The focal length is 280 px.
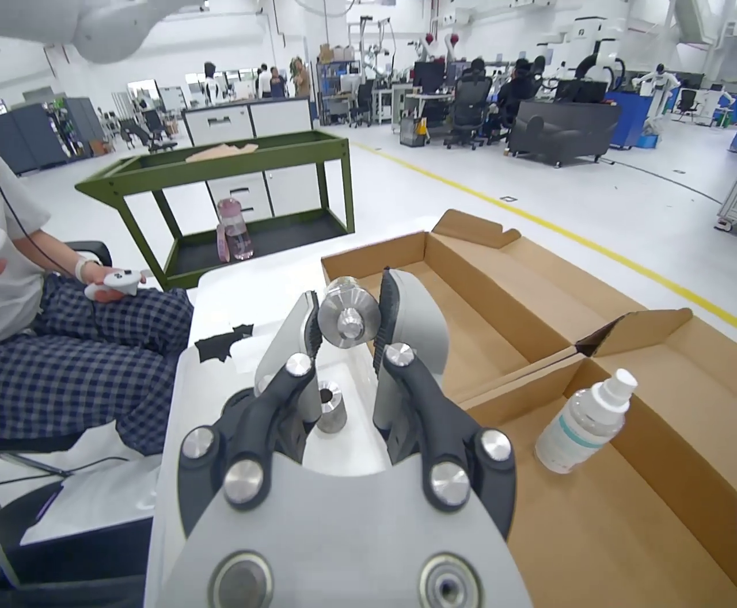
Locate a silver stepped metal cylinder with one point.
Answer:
[348,314]

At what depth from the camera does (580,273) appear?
49.5 centimetres

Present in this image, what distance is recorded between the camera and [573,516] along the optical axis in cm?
22.8

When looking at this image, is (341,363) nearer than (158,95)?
Yes

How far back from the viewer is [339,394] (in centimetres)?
29.7

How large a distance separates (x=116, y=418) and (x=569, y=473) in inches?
28.19

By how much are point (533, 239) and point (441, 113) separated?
140.24 inches

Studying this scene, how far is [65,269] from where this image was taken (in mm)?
625

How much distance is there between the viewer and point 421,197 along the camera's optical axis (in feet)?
8.208

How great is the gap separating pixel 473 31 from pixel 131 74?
682.5 cm

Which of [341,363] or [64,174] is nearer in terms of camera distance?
[341,363]

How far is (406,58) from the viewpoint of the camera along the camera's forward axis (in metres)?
5.395

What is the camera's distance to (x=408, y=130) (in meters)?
4.299

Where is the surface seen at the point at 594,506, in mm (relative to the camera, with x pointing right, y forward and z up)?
(221, 230, -195)

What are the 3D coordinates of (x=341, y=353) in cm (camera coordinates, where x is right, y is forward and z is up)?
(-2.2, 39.3, -8.3)

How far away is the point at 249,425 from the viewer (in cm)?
6.9

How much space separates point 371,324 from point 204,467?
7.1 centimetres

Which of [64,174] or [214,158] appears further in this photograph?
[64,174]
